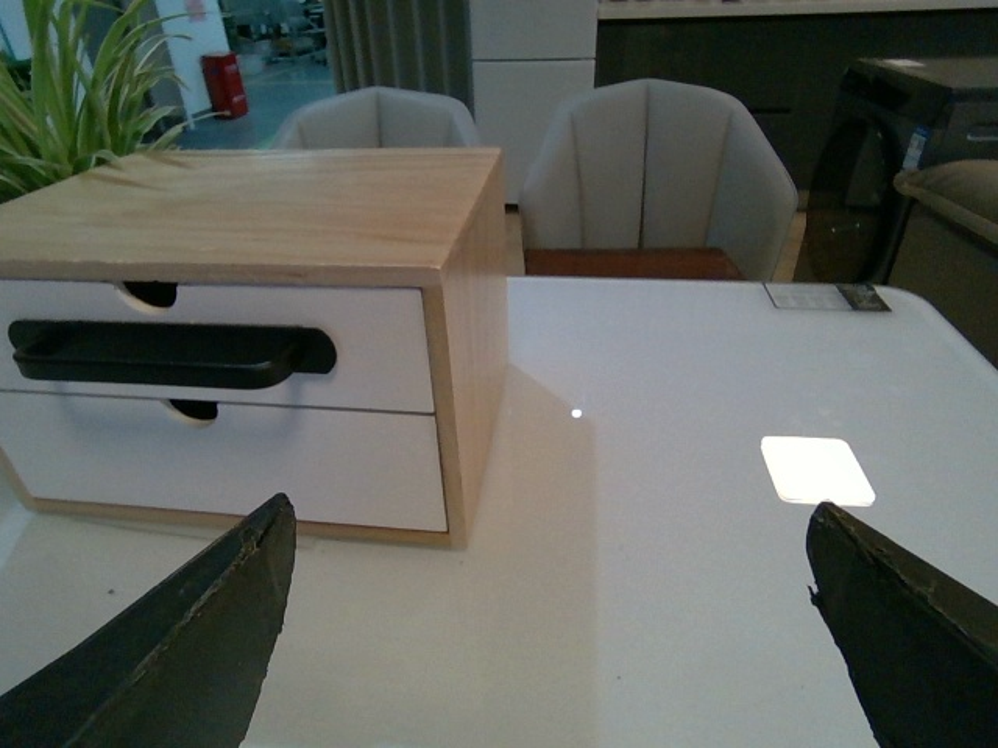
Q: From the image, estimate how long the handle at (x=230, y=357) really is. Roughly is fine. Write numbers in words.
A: seven inches
